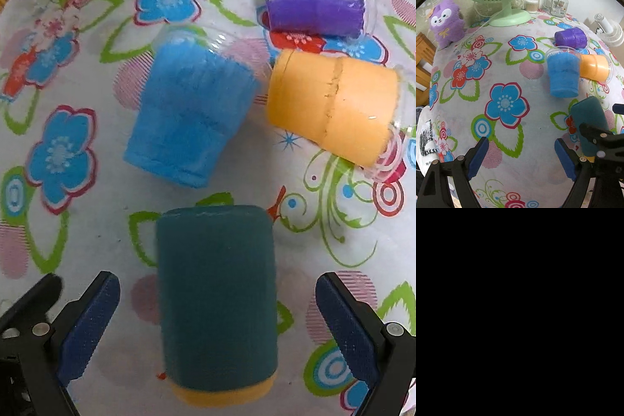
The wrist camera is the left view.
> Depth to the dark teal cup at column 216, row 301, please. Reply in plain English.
Roughly 11.4 cm from the viewpoint.
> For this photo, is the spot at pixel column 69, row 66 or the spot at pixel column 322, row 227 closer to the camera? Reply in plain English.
The spot at pixel column 322, row 227, by the look of it.
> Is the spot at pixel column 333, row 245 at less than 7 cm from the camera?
No
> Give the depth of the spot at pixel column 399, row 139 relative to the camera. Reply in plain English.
Approximately 15.9 cm.
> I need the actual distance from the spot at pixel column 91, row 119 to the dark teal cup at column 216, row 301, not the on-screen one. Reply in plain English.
Close to 17.5 cm.
